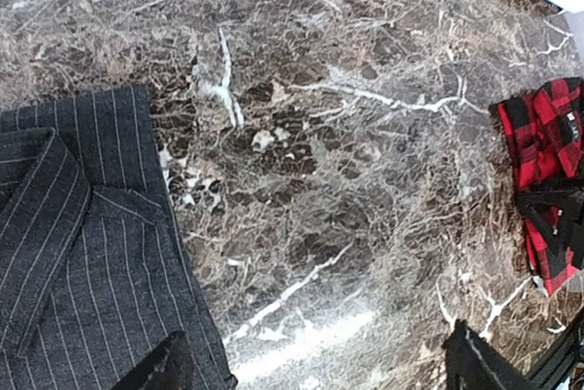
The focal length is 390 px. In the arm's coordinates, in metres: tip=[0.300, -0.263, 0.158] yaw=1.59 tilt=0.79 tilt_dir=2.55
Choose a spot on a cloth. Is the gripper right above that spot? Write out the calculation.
Cloth: at (78, 281)
Where the gripper would land: (198, 279)
Error right in the picture ≈ -0.072 m
Error up in the picture ≈ 0.001 m
Picture right, in the arm's axes = (cos(yaw), sin(yaw)) = (cos(1.59), sin(1.59)) = (-0.019, 1.000)
Picture up, in the arm's axes = (-sin(yaw), cos(yaw)) = (-1.000, -0.019)
Move = error right · picture right + error up · picture up = -0.072 · (-0.019, 1.000) + 0.001 · (-1.000, -0.019) = (0.000, -0.072) m
Goal = tip + move = (0.300, -0.263) + (0.000, -0.072) = (0.300, -0.335) m
Length of the move = √(0.000² + (-0.072)²) = 0.072 m
Lined up (within 0.02 m)? 0.072 ≥ 0.02, so no
